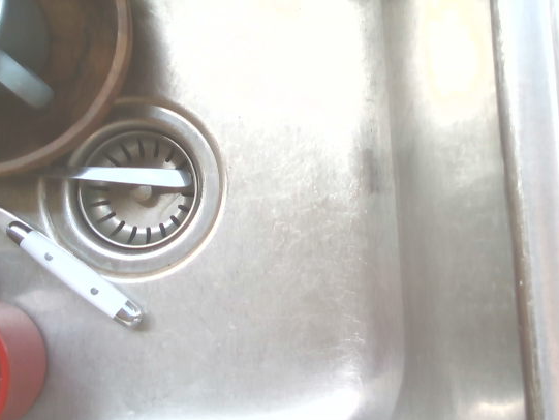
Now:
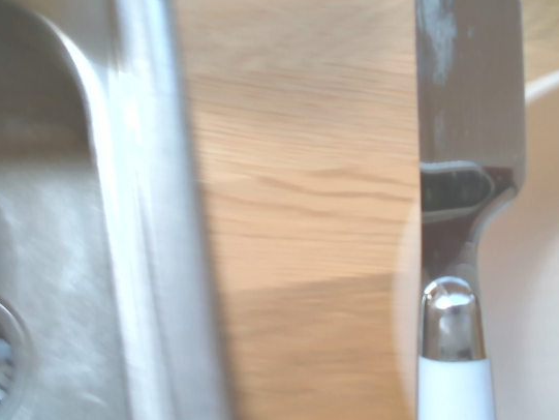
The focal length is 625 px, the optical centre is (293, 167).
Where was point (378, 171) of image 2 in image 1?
out of view
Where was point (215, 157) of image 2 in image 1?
out of view
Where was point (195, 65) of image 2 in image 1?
out of view
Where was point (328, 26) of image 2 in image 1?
out of view
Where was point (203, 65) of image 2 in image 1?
out of view
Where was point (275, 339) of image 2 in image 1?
out of view
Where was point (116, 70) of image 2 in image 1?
out of view
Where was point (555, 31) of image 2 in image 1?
out of view
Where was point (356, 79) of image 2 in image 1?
out of view
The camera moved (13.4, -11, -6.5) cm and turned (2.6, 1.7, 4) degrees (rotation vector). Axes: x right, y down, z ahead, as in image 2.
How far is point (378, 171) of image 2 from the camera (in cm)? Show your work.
Match in image 1: out of view, so can't triangulate
Depth ≈ 31.9 cm
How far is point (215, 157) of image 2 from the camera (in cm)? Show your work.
Match in image 1: out of view, so can't triangulate
Depth ≈ 31.8 cm
